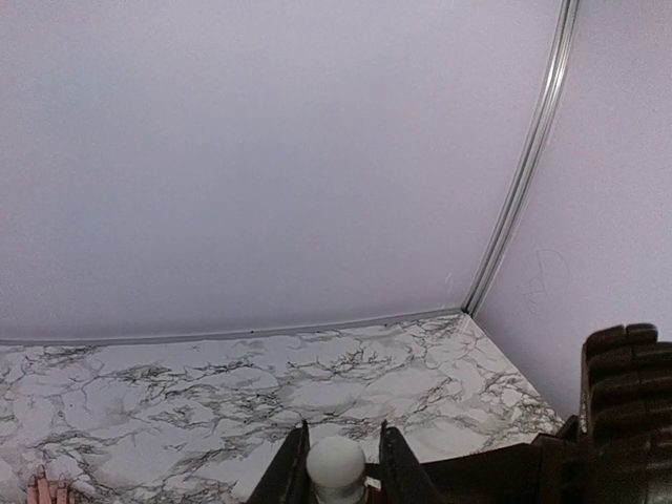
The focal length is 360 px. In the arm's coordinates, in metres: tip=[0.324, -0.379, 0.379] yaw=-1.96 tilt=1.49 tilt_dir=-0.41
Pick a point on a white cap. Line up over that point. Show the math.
White cap: pixel (337, 461)
Spot straight below the gripper: below the image
Offset right in the image ≈ -0.003 m
Offset up in the image ≈ -0.010 m (measured parallel to the ground, though from here the point appears above the landing spot)
Image right, in the arm's axes = (cos(yaw), sin(yaw)) = (cos(-1.96), sin(-1.96)) = (-0.379, -0.925)
Image up, in the arm's axes = (-sin(yaw), cos(yaw)) = (0.925, -0.379)
Move = offset right × image right + offset up × image up = -0.003 × (-0.379, -0.925) + (-0.010) × (0.925, -0.379) = (-0.008, 0.007) m
New position = tip + move = (0.324, -0.379) + (-0.008, 0.007) = (0.316, -0.372) m
Length of the move = √((-0.008)² + 0.007²) = 0.011 m
Lined up before moving (within 0.02 m)? 0.011 < 0.02, so yes
